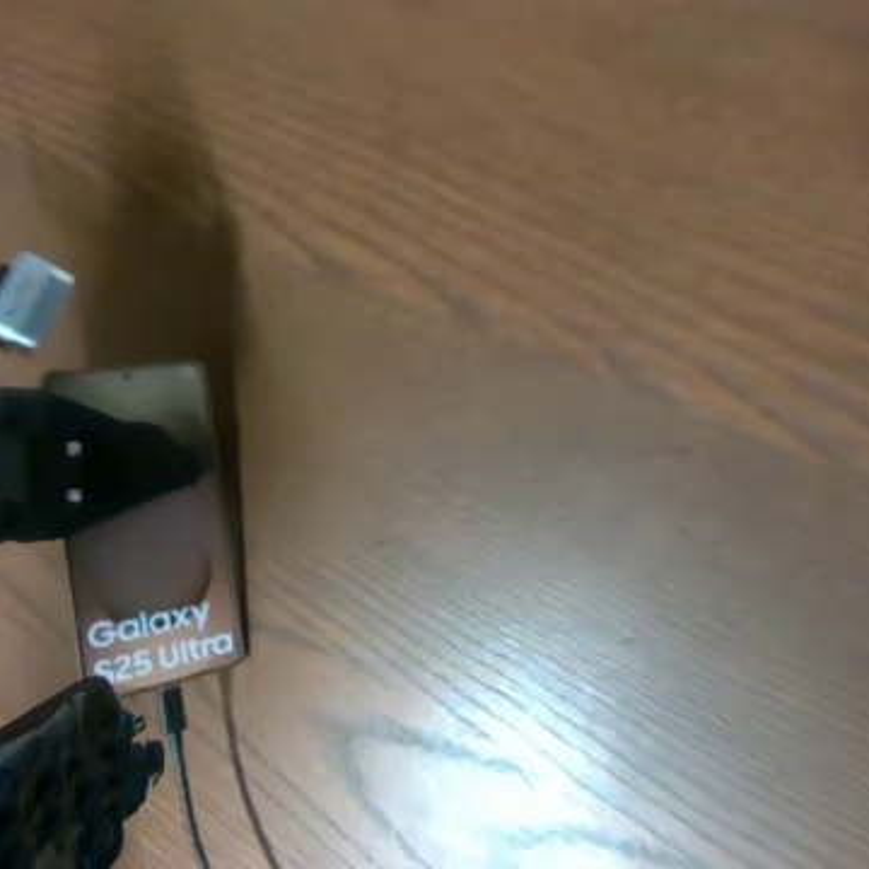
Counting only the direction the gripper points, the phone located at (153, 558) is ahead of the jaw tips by 256 millimeters.
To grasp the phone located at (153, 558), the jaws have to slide left.
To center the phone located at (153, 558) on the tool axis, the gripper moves 172 millimeters left and 150 millimeters down.
